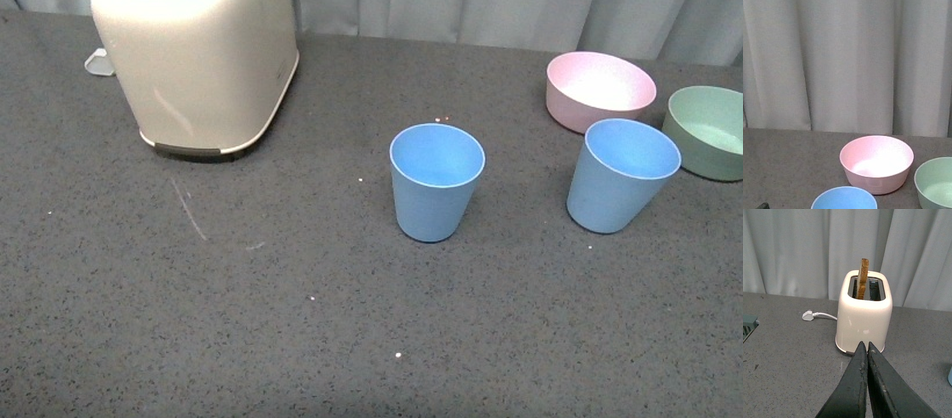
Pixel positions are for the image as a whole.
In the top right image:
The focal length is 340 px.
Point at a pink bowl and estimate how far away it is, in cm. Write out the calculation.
Position in the image: (876, 163)
Opposite edges: (842, 148), (907, 176)
Apparent span = sqrt((907 - 842)^2 + (176 - 148)^2) = 71 px
Physical span ≈ 12.0 cm
Distance from the camera = focal length * physical span / apparent span = 340 * 12.0 / 71 = 57.5 cm
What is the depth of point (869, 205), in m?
0.410
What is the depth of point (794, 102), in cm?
67.5
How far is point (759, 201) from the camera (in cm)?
52.2
